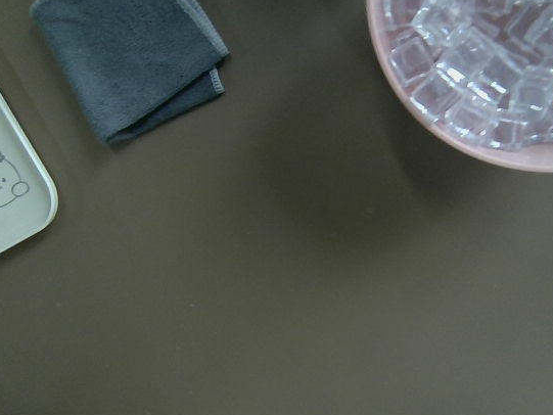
Operator: ok so the point at column 462, row 111 and the point at column 172, row 271, which one is further away from the camera in this shot
1) the point at column 172, row 271 2) the point at column 462, row 111
Robot: 1)
Operator: From the camera, how far is the point at column 67, row 397?
1) 2.061 m 2) 0.230 m 3) 0.993 m 4) 0.478 m
Robot: 4)
Operator: How much distance separates the camera from the point at column 326, row 180?
1) 0.378 m 2) 1.425 m 3) 0.734 m 4) 0.195 m
Robot: 1)
Operator: From the camera, how far is the point at column 54, row 199?
1) 0.426 m 2) 1.452 m 3) 0.786 m
Robot: 1)
Operator: How far off is the point at column 367, row 394 from whoever took this picture?
1) 0.814 m 2) 0.411 m
Robot: 2)
Operator: the depth at the point at column 363, row 377?
1) 0.243 m 2) 0.408 m
Robot: 2)
